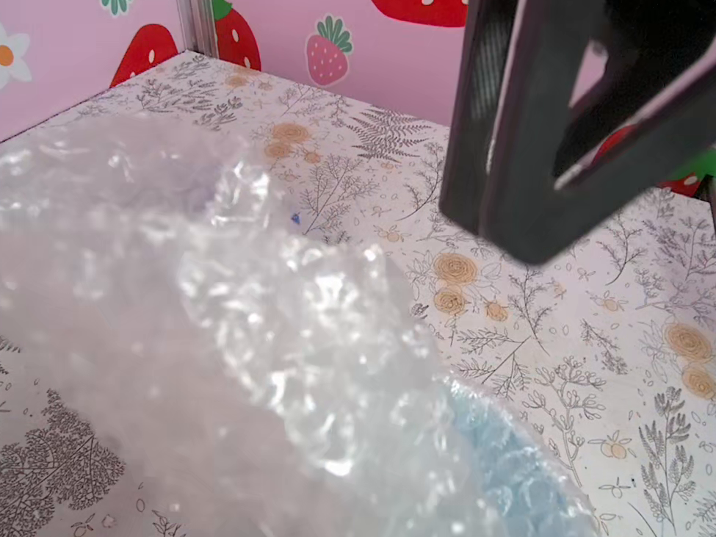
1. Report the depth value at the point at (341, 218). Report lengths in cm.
roughly 46.1 centimetres
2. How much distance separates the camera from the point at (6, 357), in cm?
roughly 34.9 centimetres
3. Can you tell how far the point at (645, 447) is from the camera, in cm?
roughly 30.4 centimetres
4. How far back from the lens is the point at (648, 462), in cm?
roughly 29.7 centimetres
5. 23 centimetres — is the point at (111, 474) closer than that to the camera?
no
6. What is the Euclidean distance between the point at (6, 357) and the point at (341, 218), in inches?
roughly 10.3 inches
